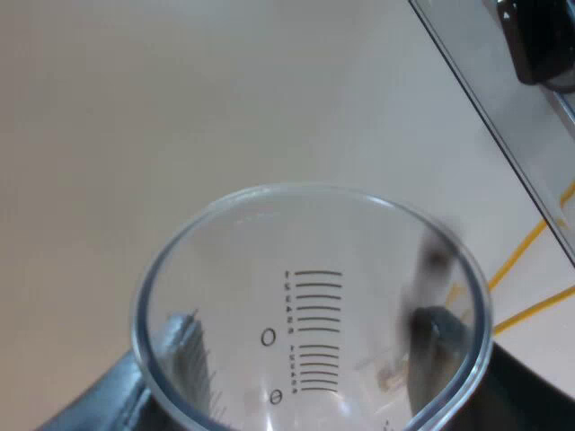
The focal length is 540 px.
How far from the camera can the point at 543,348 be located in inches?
31.67

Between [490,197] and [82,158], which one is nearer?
[82,158]

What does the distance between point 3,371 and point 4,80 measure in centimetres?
34.4

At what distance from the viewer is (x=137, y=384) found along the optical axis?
0.280ft

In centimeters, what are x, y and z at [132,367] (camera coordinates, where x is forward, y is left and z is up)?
(9.1, 2.7, -2.3)

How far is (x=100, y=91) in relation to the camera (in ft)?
2.227

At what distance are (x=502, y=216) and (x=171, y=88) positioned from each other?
21.22 inches

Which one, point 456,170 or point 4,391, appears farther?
point 456,170

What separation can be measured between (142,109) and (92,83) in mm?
67

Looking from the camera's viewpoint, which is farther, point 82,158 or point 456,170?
point 456,170

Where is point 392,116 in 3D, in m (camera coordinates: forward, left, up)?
(0.823, -0.147, 0.170)

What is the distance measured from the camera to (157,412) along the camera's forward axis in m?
0.083

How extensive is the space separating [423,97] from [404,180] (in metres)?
0.132

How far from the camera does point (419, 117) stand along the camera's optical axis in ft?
2.755

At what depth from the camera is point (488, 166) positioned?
0.869m

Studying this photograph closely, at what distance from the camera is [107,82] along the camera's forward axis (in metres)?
0.681

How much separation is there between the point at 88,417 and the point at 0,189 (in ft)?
2.170

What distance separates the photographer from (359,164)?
805mm

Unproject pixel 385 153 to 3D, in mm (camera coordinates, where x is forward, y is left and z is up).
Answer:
(821, -137, 115)

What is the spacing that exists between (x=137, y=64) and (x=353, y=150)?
0.319 metres

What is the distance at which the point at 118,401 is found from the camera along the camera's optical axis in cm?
8.1
